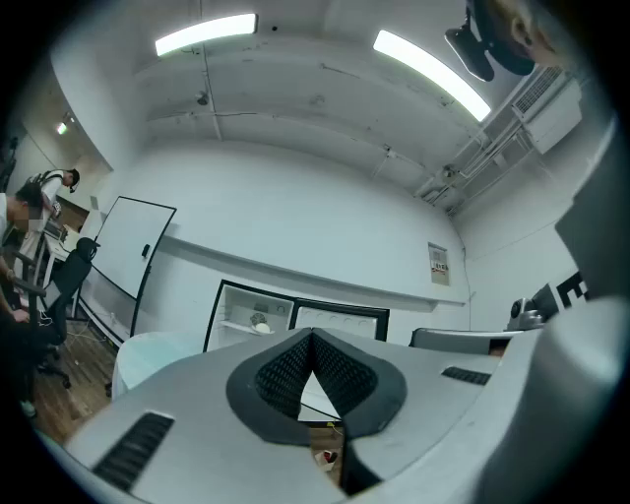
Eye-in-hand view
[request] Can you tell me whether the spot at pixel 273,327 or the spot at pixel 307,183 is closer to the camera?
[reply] The spot at pixel 273,327
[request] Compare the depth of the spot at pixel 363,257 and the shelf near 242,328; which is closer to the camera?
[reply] The shelf near 242,328
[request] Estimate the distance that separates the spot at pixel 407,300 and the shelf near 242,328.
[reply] Roughly 1639 mm
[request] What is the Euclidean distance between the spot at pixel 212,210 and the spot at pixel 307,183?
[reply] Roughly 1050 mm
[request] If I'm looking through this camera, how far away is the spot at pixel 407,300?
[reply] Roughly 1486 mm
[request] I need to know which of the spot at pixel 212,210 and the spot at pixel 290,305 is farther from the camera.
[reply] The spot at pixel 212,210
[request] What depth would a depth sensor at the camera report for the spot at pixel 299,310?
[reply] Roughly 635 mm
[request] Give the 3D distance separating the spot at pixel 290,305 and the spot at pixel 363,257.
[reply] Roughly 958 mm
